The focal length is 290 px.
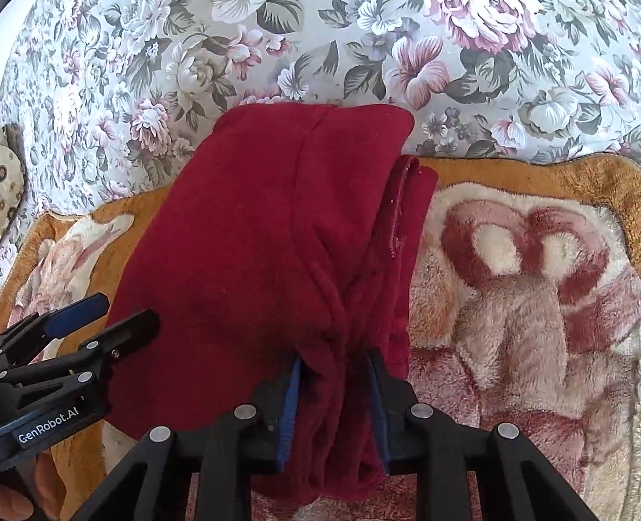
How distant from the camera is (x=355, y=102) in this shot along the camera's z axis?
22.9 cm

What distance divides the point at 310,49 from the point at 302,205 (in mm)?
181

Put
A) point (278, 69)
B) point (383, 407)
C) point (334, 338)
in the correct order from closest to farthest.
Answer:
point (383, 407)
point (334, 338)
point (278, 69)

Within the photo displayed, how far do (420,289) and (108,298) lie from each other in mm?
289

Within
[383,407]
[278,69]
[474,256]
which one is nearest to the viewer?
[383,407]

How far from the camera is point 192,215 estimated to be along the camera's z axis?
0.158 m

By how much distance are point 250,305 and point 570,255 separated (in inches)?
7.94

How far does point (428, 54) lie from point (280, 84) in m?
0.135

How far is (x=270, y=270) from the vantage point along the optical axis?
0.125 metres

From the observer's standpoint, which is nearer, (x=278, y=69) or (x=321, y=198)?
(x=321, y=198)

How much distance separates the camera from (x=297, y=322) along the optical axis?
110 mm

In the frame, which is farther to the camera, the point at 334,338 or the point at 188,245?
the point at 188,245

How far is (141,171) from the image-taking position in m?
0.326

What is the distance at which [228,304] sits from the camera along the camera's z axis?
12.7 centimetres

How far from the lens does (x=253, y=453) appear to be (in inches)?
2.38

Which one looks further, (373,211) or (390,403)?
(373,211)

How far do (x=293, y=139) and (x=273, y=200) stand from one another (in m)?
0.052

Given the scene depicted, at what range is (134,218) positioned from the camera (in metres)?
0.318

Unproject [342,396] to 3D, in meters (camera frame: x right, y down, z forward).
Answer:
(0.009, 0.054, 0.104)

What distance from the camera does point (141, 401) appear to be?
128mm

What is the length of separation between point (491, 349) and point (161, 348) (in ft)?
0.581

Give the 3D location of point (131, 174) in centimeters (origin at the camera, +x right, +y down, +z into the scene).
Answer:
(-27.1, -13.0, 33.3)

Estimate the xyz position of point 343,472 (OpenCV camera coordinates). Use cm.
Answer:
(0.9, 8.4, 9.1)
